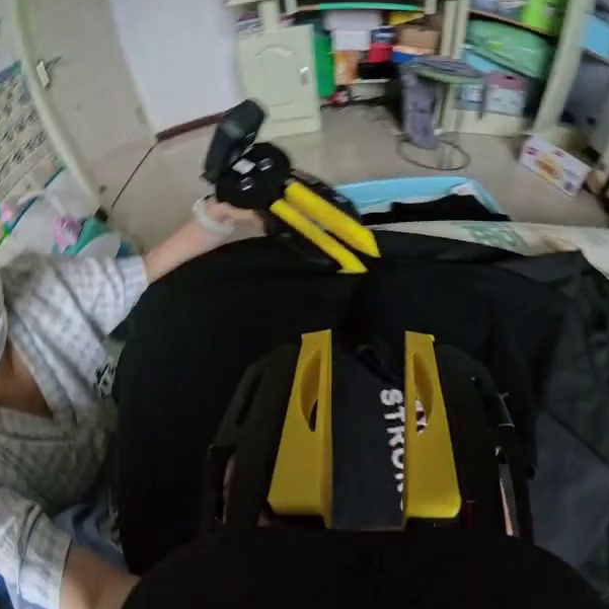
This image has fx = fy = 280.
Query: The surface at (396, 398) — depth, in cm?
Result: Around 23.8 centimeters.
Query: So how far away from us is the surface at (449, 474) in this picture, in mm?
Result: Maybe 54 millimeters.
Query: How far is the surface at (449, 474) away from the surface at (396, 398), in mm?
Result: Roughly 195 millimeters in a straight line.
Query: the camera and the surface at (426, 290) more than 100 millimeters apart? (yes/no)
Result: yes
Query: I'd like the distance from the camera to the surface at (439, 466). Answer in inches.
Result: Around 2.2 inches.
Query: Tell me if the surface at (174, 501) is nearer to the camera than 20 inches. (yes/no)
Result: yes
